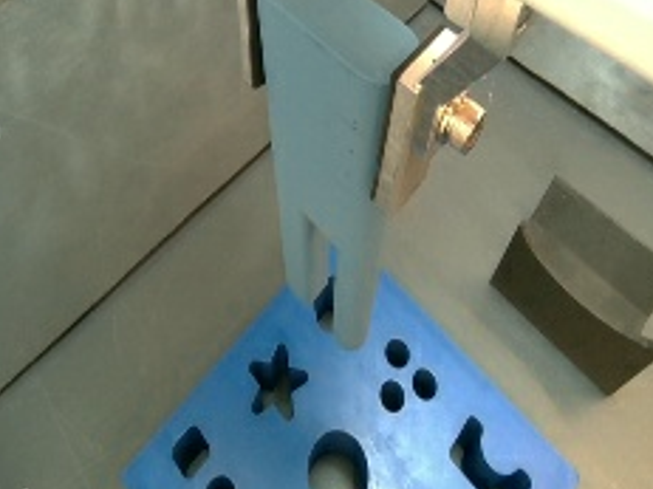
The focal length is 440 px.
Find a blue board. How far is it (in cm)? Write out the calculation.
Location: (448, 470)
Endpoints: (168, 422), (527, 422)
Size in pixels = 527 - 168 = 359 px
Real size ~ 26.0 cm
Distance = focal length * real size / size in pixels = 440 * 26.0 / 359 = 31.9 cm
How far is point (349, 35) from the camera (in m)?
0.126
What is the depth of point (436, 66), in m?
0.110
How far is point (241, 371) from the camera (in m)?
0.337
